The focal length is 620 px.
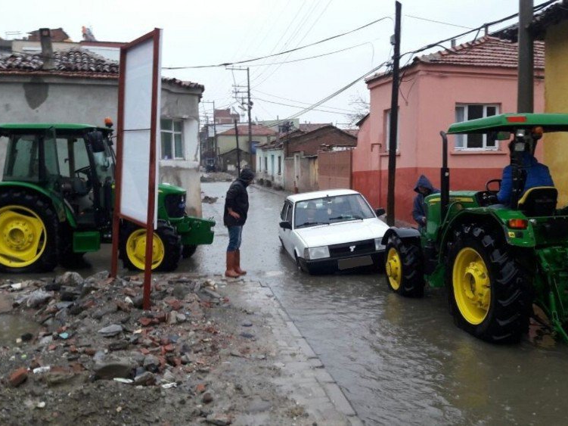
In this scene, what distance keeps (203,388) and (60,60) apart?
1528 centimetres

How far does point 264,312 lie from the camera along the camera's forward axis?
7.71 m

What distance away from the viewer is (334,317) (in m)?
7.58

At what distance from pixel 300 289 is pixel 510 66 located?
11095 millimetres

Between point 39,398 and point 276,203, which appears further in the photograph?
point 276,203

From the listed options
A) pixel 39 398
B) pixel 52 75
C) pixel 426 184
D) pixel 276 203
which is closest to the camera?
pixel 39 398

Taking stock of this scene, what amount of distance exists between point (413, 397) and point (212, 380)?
5.40ft

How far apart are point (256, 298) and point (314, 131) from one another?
37.3m

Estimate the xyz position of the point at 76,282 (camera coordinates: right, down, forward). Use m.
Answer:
(-2.76, 0.93, 8.36)

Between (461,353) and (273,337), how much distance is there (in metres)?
1.95

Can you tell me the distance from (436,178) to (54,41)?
23.4 metres

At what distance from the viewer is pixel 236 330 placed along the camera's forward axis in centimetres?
673

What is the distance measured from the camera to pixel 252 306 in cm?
809

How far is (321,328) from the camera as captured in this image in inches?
279

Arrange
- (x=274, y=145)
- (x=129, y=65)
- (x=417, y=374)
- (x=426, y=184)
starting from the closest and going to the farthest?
(x=417, y=374) → (x=129, y=65) → (x=426, y=184) → (x=274, y=145)

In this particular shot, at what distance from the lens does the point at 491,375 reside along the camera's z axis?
5394 mm

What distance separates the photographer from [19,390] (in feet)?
15.1

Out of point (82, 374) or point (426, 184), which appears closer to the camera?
point (82, 374)

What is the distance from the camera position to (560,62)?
10583 mm

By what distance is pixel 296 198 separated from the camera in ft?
38.5

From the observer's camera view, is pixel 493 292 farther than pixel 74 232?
No

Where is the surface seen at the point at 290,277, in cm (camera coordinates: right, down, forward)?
(10, 107, 1028)

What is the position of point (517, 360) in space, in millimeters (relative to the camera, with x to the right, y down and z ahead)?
(2197, 1387, 5752)
